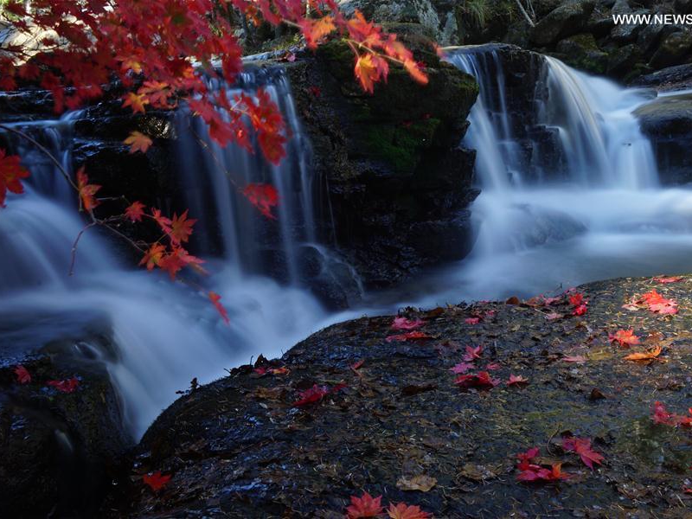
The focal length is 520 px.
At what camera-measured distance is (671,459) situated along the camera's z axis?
2160 mm

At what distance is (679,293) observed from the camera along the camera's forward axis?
13.6ft

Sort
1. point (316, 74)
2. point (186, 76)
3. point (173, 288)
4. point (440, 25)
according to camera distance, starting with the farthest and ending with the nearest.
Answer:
point (440, 25) → point (316, 74) → point (173, 288) → point (186, 76)

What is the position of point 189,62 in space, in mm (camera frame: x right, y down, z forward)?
(-941, -1181, 3148)

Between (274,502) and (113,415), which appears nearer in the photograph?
(274,502)

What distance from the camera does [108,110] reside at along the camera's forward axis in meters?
5.95

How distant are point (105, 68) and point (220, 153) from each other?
2727 millimetres

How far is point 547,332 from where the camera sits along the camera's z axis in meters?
3.72

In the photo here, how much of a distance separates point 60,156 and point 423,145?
167 inches

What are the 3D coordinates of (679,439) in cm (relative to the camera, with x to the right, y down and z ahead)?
(148, 80, 229)

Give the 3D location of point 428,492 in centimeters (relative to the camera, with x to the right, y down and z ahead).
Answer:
(32, 91, 203)

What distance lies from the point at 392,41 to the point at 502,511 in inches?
89.2

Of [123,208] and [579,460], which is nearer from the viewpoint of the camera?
[579,460]

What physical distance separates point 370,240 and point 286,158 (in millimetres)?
1550

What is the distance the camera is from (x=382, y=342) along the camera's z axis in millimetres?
3704

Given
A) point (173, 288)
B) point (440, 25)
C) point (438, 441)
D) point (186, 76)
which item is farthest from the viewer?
point (440, 25)

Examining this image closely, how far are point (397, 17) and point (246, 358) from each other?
1078cm

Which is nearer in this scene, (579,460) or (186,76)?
(579,460)

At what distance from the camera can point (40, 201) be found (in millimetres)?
5661

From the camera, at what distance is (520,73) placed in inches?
399

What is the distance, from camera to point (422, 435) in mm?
2441

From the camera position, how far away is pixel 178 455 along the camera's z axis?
2532 mm

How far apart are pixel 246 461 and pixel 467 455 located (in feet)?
3.21
